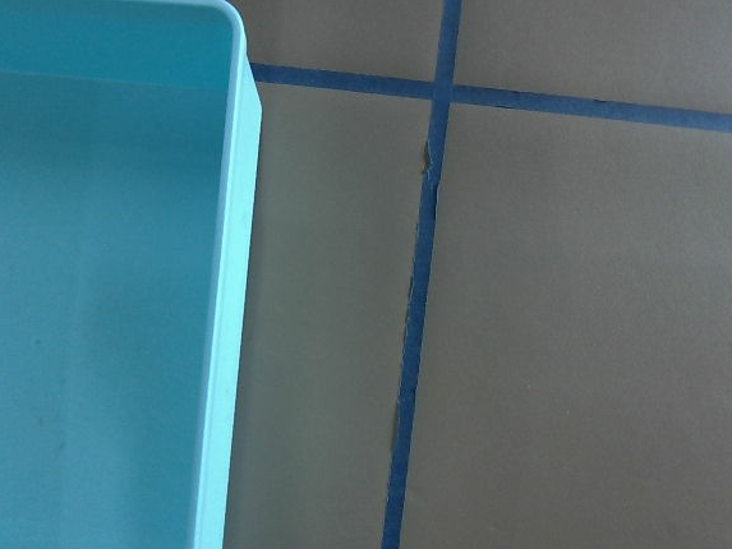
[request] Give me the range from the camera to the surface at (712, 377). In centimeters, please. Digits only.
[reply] 34.3
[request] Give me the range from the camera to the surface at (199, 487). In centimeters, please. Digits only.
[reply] 23.7
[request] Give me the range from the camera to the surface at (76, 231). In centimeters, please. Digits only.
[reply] 33.4
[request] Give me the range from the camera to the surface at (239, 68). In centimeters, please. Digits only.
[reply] 23.2
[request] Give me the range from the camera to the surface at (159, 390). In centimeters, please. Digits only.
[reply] 33.7
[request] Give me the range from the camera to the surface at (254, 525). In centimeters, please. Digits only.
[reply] 34.2
